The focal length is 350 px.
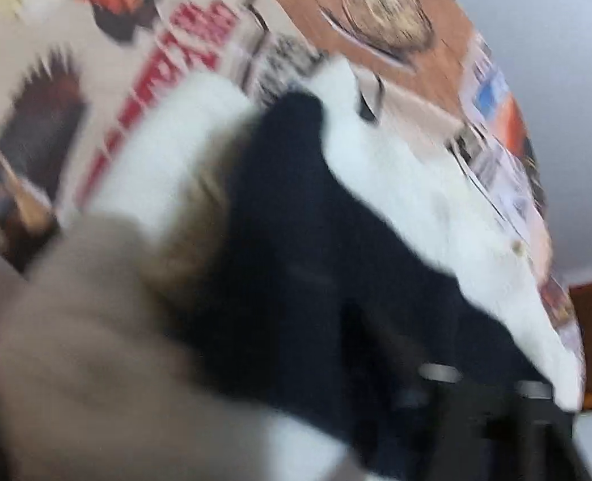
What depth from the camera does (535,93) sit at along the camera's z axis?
1115mm

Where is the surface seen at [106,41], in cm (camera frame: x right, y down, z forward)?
(-9.2, -9.9, 13.4)

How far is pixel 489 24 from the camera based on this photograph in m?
0.983

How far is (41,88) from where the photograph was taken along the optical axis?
0.344ft

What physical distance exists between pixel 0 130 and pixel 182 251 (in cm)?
8.7

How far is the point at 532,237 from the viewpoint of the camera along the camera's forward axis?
1.105 feet

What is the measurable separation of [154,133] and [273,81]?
0.366 ft

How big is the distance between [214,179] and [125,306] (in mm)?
56

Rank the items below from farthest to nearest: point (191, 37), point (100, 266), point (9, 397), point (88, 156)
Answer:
point (191, 37)
point (88, 156)
point (100, 266)
point (9, 397)

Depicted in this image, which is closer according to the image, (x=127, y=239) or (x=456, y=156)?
(x=127, y=239)

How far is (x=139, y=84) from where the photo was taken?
0.144 m

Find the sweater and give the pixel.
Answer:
[307,256]

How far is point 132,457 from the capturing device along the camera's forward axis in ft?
0.197

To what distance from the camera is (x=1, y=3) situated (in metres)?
0.088

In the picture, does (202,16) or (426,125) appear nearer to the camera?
(202,16)

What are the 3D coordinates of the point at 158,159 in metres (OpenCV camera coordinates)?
(-0.049, -0.029, 0.115)

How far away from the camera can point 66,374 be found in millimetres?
69
